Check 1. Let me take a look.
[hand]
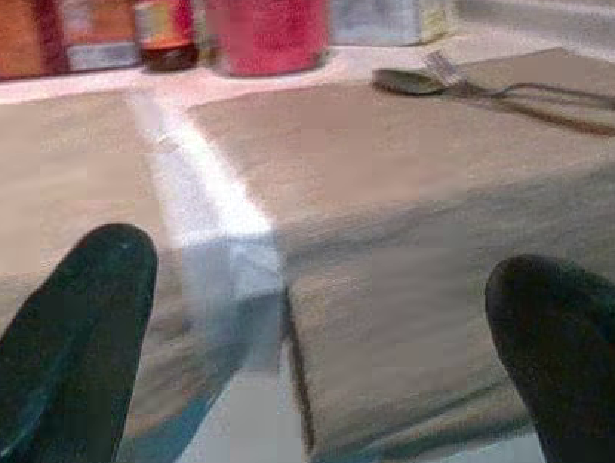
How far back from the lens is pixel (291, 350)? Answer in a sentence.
I'd say 29.5 cm.
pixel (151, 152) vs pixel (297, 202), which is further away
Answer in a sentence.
That would be pixel (151, 152).
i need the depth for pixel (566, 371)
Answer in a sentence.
That's 8.2 cm.
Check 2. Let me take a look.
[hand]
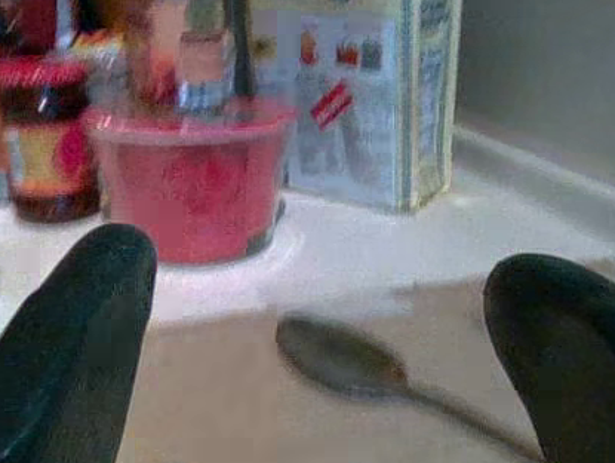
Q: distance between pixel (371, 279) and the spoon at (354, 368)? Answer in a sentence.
It's about 9.5 cm.
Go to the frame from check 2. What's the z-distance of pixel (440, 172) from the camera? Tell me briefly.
Approximately 47.0 cm.
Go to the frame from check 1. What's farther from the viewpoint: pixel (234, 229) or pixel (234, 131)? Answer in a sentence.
Pixel (234, 131) is farther.
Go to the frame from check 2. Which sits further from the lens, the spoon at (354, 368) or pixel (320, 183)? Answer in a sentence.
That would be pixel (320, 183).
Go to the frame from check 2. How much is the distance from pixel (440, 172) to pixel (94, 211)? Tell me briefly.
Roughly 26.0 cm.
